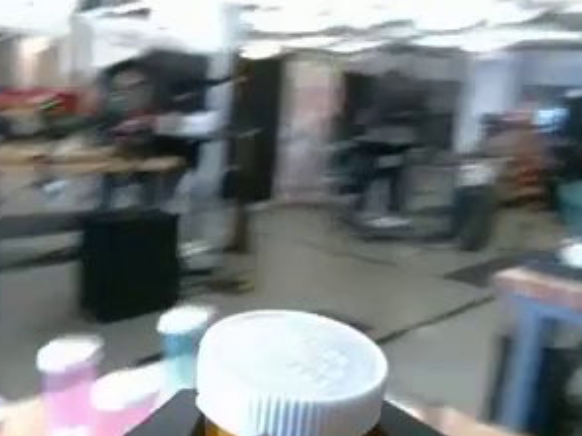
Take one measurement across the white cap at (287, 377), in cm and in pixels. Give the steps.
Real size ~ 2.6 cm
Endpoints: (197, 372), (386, 383)
Size in the image = sqrt((386 - 197)**2 + (383 - 372)**2) = 189 px
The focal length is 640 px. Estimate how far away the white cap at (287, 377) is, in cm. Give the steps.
Distance = focal length * real size / size in the image = 640 * 2.6 / 189 = 8.8 cm
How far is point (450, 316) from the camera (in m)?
3.905
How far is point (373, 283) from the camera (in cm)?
447.6
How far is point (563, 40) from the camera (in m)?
4.440
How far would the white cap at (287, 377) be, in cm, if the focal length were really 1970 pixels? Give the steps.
Distance = focal length * real size / size in the image = 1970 * 2.6 / 189 = 27.1 cm
